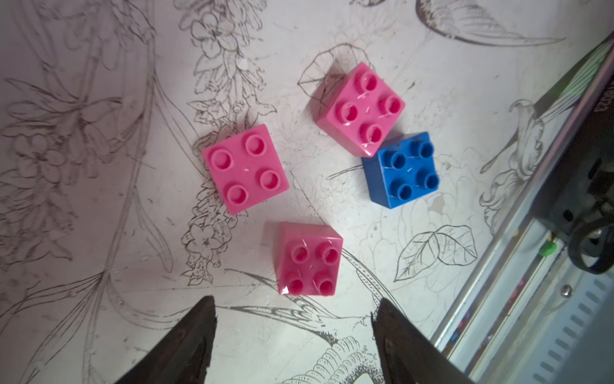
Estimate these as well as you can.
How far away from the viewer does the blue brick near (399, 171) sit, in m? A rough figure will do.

That's 0.12 m.

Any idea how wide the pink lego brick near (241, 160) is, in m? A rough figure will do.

Around 0.03 m across.

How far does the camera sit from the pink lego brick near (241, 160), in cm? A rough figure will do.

I'd say 10 cm.

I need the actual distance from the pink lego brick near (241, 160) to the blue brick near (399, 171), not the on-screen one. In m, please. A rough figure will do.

About 0.08 m.

